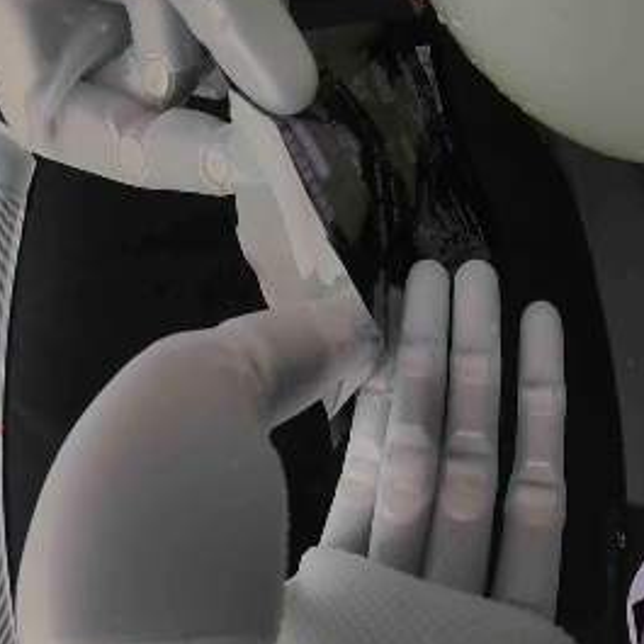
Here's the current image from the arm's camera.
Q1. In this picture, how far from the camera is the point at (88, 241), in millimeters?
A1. About 816 mm.

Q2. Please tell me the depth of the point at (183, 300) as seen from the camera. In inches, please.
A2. About 26.6 in.

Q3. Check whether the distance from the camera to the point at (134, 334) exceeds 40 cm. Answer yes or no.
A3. Yes.

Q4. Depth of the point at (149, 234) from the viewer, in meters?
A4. About 0.745 m.

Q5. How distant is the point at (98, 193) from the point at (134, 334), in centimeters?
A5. About 43.8 cm.

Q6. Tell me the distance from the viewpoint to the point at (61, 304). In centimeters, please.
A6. About 80.7 cm.

